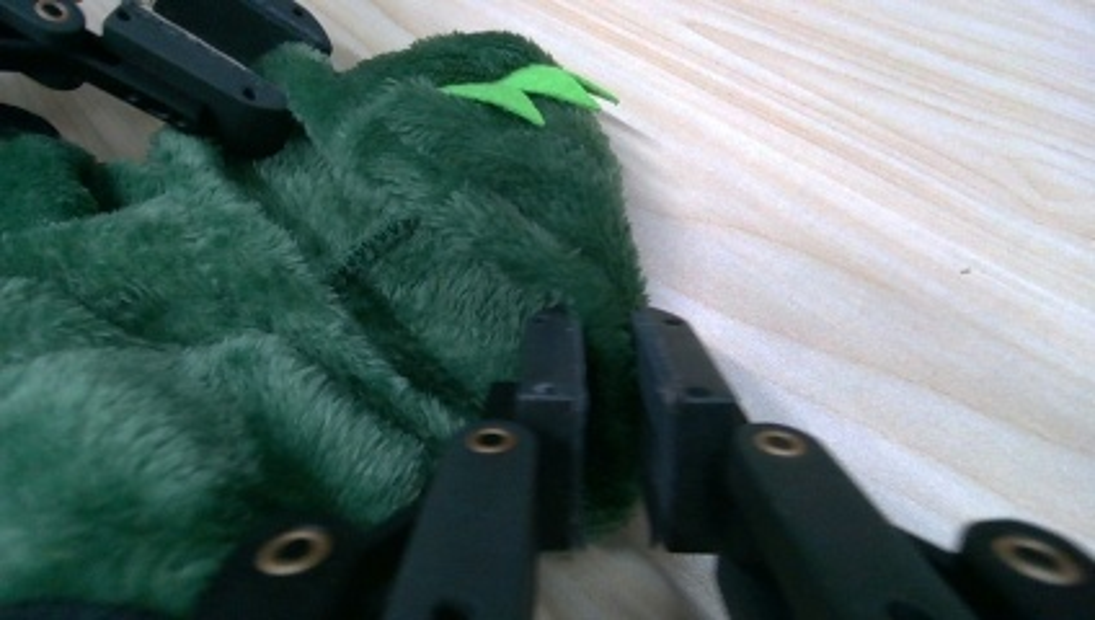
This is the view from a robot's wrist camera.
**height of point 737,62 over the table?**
Its height is 0.0 centimetres.

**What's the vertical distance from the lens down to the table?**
The camera is at 11.3 centimetres.

